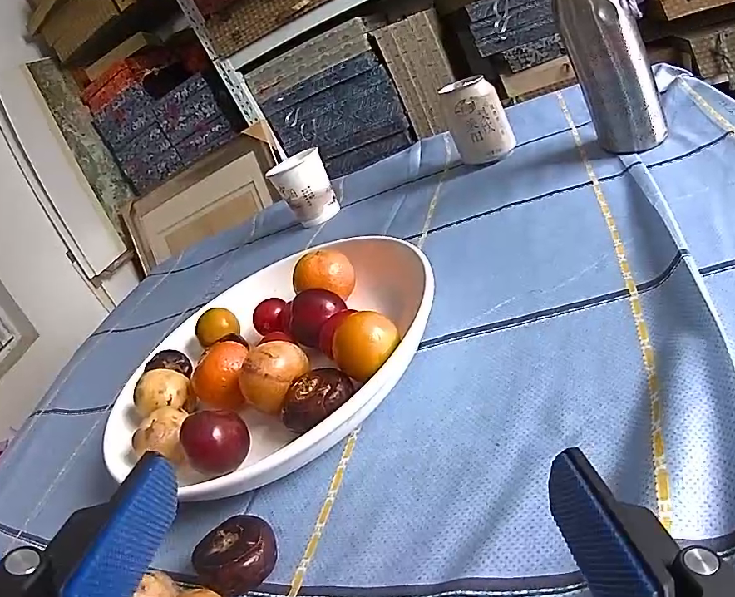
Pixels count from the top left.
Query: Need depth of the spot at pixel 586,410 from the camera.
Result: 21.0 cm
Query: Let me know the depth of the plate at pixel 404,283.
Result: 34.6 cm
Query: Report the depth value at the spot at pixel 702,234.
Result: 26.7 cm
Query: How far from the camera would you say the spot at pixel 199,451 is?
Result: 25.7 cm
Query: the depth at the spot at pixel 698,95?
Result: 40.6 cm
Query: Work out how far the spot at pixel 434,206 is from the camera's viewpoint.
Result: 50.0 cm
